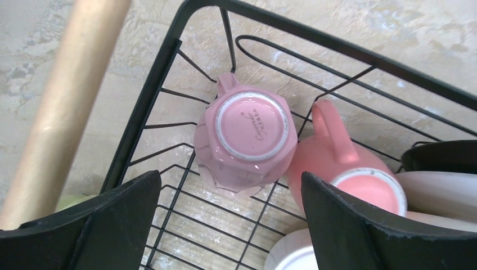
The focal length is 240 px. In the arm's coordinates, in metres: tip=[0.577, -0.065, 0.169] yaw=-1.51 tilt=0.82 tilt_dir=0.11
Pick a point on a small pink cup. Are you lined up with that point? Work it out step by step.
Small pink cup: pixel (246, 139)
Going straight down, the gripper lands at: (231, 173)
Error right in the image ≈ 0.009 m
Error up in the image ≈ 0.022 m
Image right, in the arm's axes = (cos(yaw), sin(yaw)) = (cos(-1.51), sin(-1.51)) = (0.061, -0.998)
Image up, in the arm's axes = (-sin(yaw), cos(yaw)) = (0.998, 0.061)
Move = error right × image right + error up × image up = 0.009 × (0.061, -0.998) + 0.022 × (0.998, 0.061) = (0.023, -0.008) m
Target = tip + move = (0.577, -0.065) + (0.023, -0.008) = (0.600, -0.073) m
Length of the move = √(0.023² + (-0.008)²) = 0.024 m
Lined up (within 0.02 m)? 0.024 ≥ 0.02, so no
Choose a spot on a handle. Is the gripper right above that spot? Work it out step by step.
Handle: pixel (328, 126)
Going straight down, the gripper lands at: (231, 173)
Error right in the image ≈ 0.074 m
Error up in the image ≈ 0.032 m
Image right, in the arm's axes = (cos(yaw), sin(yaw)) = (cos(-1.51), sin(-1.51)) = (0.061, -0.998)
Image up, in the arm's axes = (-sin(yaw), cos(yaw)) = (0.998, 0.061)
Move = error right × image right + error up × image up = 0.074 × (0.061, -0.998) + 0.032 × (0.998, 0.061) = (0.036, -0.072) m
Target = tip + move = (0.577, -0.065) + (0.036, -0.072) = (0.613, -0.137) m
Length of the move = √(0.036² + (-0.072)²) = 0.080 m
Lined up (within 0.02 m)? 0.080 ≥ 0.02, so no
